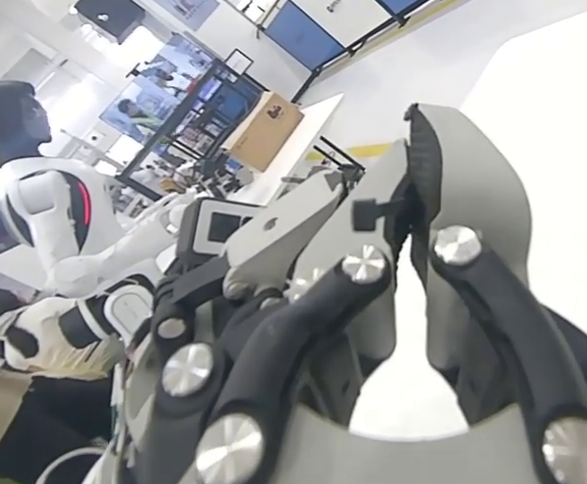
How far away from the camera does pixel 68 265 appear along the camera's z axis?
1232mm

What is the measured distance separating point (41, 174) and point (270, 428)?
131.8 centimetres

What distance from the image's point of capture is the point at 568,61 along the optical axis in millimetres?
432

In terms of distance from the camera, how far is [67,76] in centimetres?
523.8

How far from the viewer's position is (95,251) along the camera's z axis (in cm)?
127.7

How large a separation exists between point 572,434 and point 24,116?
1492 millimetres

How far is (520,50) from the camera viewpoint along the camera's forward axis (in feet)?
1.786

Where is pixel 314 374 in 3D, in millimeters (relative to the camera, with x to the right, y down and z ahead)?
(5, 22, 87)

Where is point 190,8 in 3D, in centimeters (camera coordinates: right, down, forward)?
(-97.4, -224.8, 442.5)

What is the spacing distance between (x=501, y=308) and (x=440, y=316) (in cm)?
1.9

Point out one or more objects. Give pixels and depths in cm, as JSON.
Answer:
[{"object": "cardboard box", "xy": [264, 130], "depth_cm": 189.3}]

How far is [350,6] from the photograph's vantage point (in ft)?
12.935

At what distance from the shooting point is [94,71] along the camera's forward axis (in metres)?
5.060

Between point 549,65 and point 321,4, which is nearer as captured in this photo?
point 549,65

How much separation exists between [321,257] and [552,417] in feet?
0.190

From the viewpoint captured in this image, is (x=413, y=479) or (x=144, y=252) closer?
(x=413, y=479)

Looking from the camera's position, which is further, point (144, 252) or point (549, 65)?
point (144, 252)

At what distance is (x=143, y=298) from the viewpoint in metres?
1.320
